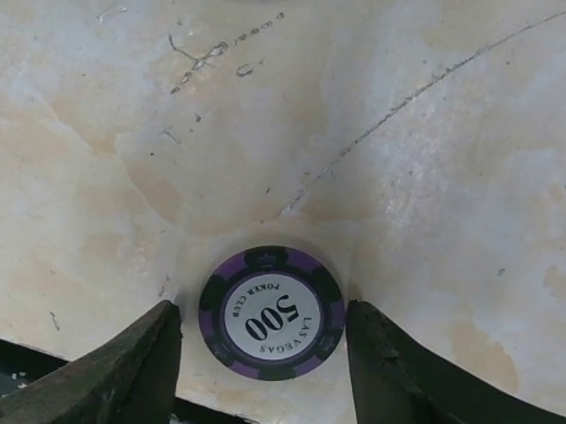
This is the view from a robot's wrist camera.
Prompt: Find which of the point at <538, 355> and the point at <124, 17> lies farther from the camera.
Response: The point at <538, 355>

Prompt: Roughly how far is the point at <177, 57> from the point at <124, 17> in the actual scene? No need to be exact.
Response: 15 millimeters

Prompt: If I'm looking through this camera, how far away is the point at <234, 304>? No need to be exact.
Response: 144 millimeters

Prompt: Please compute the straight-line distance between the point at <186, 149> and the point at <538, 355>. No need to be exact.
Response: 114 millimeters

